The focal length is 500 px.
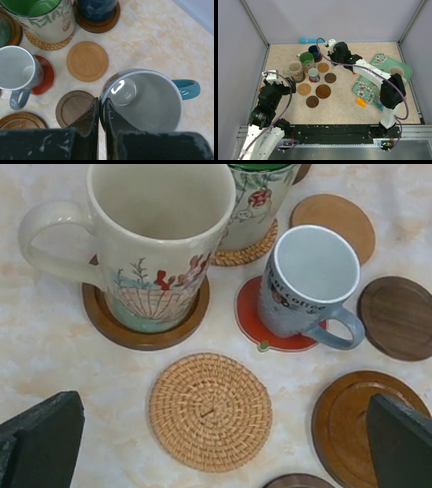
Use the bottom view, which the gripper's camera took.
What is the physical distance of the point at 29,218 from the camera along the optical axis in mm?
309

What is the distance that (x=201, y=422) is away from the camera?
1.291ft

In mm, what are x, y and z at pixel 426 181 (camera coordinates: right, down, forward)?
(242, -166, 572)

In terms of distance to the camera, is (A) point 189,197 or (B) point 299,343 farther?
(B) point 299,343

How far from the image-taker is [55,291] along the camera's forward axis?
426mm

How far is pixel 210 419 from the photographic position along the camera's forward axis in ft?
1.298

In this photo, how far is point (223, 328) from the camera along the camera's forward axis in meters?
0.440

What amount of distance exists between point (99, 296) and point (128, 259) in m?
0.121

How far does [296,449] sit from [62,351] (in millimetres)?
207

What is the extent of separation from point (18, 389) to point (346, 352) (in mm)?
281

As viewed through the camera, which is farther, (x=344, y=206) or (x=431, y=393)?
(x=344, y=206)

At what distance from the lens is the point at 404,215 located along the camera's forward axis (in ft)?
1.778

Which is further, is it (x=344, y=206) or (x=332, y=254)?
(x=344, y=206)

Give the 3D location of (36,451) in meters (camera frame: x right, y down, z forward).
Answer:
(-0.041, 0.029, 0.112)

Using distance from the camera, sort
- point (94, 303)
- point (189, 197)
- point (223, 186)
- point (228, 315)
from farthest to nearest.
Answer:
1. point (228, 315)
2. point (94, 303)
3. point (189, 197)
4. point (223, 186)

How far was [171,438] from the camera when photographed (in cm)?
38.3

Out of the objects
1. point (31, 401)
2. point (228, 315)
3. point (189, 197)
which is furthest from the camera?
point (228, 315)

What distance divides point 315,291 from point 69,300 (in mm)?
208

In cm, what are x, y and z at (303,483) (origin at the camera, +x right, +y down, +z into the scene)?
(6.9, 12.4, 38.4)

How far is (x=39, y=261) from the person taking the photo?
0.333 meters

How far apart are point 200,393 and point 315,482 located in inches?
4.55

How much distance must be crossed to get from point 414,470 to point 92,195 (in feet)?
0.810

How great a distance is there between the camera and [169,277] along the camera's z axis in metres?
0.327
